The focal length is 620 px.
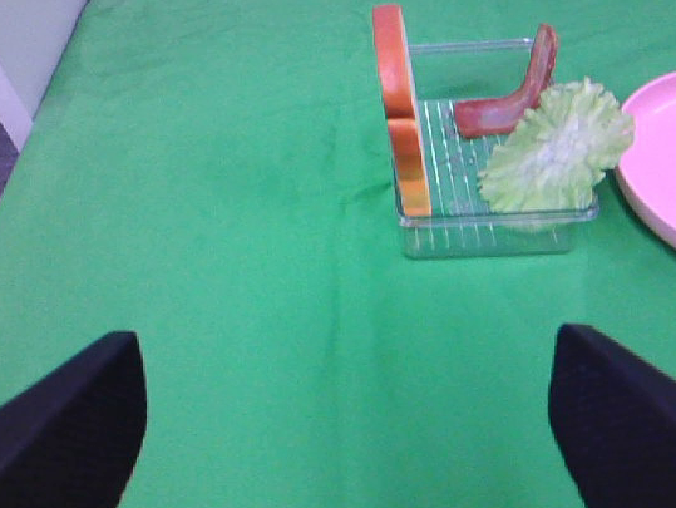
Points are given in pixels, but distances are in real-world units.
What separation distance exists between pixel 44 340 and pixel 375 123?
30.4cm

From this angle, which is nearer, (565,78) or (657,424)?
(657,424)

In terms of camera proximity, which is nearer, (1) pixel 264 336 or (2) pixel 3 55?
(1) pixel 264 336

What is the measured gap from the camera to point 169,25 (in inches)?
25.11

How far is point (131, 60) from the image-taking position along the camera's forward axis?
60.6cm

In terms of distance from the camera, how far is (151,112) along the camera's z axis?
0.557 meters

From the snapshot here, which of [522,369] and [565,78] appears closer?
[522,369]

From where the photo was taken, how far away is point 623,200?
18.32 inches

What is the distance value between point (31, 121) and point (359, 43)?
0.314 metres

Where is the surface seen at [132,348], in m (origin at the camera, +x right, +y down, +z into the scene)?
(-0.038, 0.017, 0.116)

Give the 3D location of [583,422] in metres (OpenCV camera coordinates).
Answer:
(0.042, 0.029, 0.109)

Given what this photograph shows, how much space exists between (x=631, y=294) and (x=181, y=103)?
1.326 ft

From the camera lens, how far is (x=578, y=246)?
443 mm

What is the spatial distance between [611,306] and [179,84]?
1.368 feet

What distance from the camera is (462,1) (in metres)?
0.636

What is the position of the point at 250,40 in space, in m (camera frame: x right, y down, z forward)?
(-0.089, -0.216, 0.615)

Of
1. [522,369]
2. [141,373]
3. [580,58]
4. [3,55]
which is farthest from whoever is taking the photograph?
[580,58]

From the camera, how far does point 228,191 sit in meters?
0.494

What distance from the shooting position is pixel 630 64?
0.560 metres

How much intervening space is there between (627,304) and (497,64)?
24.1 centimetres

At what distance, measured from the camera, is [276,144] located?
20.57 inches

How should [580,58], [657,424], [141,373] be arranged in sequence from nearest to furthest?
[657,424], [141,373], [580,58]

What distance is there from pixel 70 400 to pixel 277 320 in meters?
0.329
